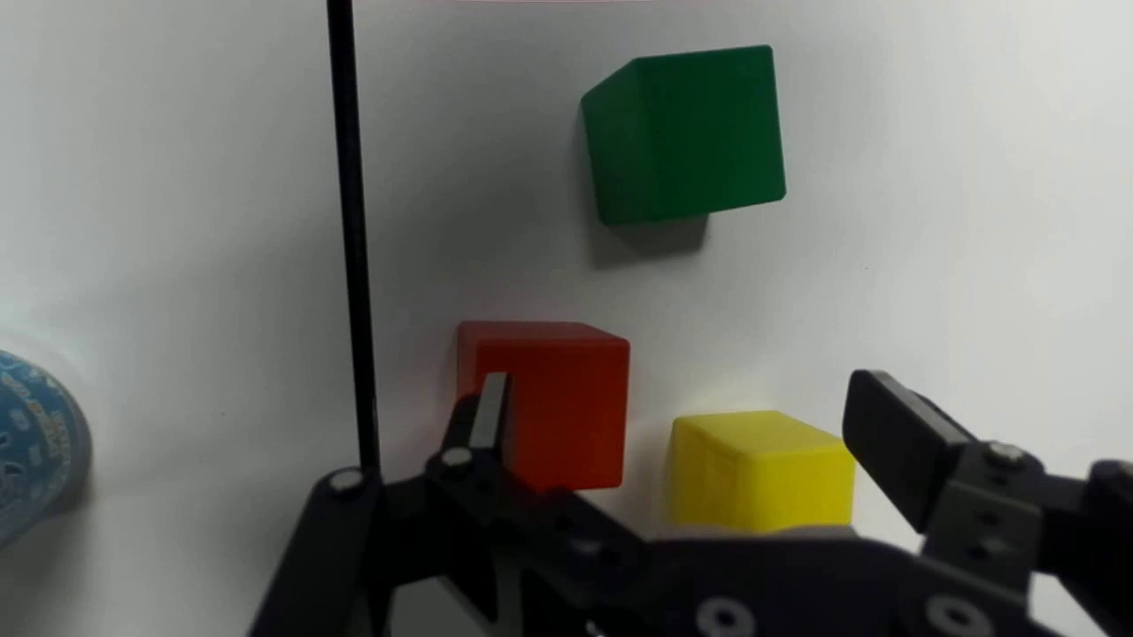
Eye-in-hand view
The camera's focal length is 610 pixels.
With pixel x growing to the right, is the x of the yellow block at pixel x=761, y=470 minus the x of the red block at pixel x=564, y=359 positive or negative? positive
If the arm must grab whichever item is horizontally nearer the right edge of the image, which does it take, the yellow block at pixel x=761, y=470 or the red block at pixel x=564, y=359? the yellow block
Suppose the image is a map with north at the top. Is the green block at pixel x=682, y=111 north of the red block at pixel x=564, y=359? yes
